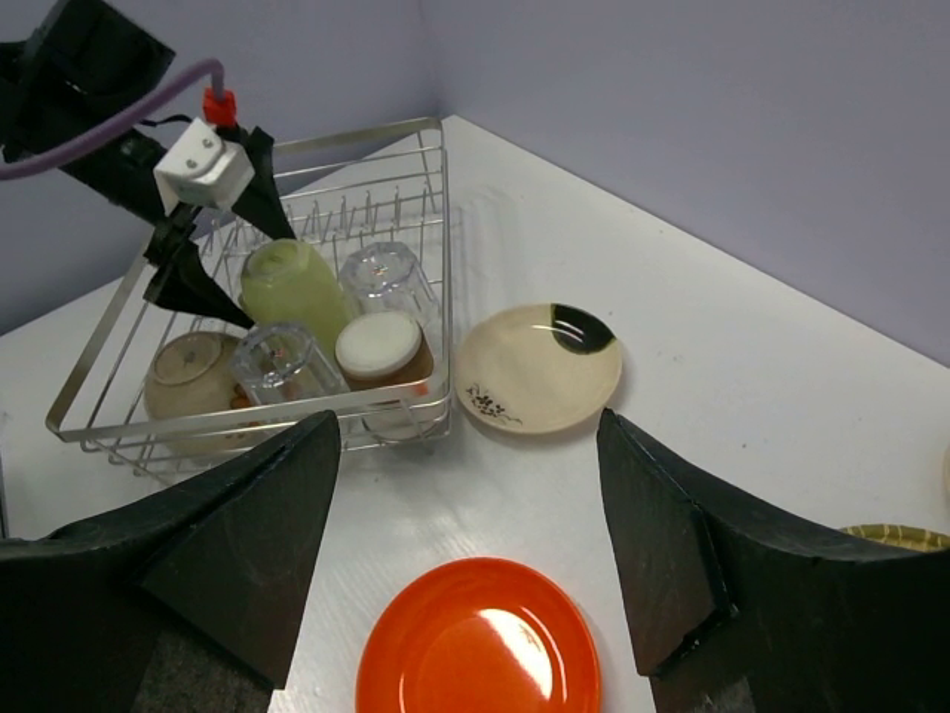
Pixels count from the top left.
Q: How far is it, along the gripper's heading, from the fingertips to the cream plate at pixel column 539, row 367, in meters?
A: 0.251 m
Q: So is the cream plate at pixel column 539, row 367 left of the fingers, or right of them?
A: Right
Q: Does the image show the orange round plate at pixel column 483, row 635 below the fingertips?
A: Yes
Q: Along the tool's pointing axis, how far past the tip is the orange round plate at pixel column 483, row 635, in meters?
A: 0.022 m
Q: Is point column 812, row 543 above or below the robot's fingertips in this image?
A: Below
